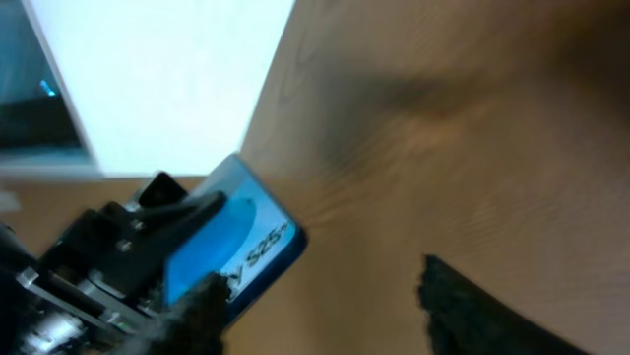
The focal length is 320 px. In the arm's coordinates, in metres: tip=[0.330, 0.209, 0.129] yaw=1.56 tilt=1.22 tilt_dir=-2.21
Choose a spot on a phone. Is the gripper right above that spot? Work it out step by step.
Phone: at (248, 245)
Where the gripper would land: (572, 269)
Offset right in the image ≈ -0.075 m
Offset up in the image ≈ 0.010 m
Image right, in the arm's axes = (cos(yaw), sin(yaw)) = (cos(1.56), sin(1.56)) = (0.011, 1.000)
Image up, in the arm's axes = (-sin(yaw), cos(yaw)) = (-1.000, 0.011)
Move = offset right · image right + offset up · image up = -0.075 · (0.011, 1.000) + 0.010 · (-1.000, 0.011) = (-0.011, -0.075) m
Target = tip + move = (0.330, 0.209) + (-0.011, -0.075) = (0.319, 0.134) m
Distance to move = √((-0.011)² + (-0.075)²) = 0.076 m
Lined up (within 0.02 m)? 0.076 ≥ 0.02, so no
